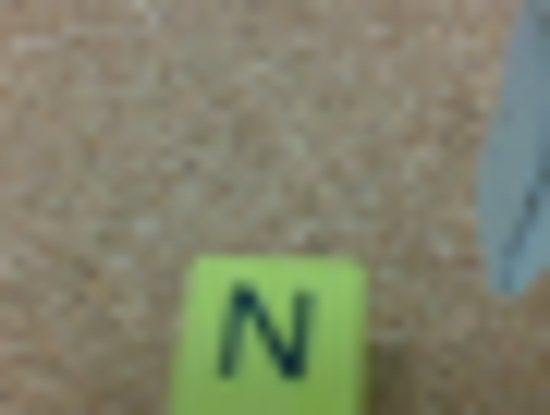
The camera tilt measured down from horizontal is 54 deg.
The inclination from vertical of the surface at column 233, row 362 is 87 deg.
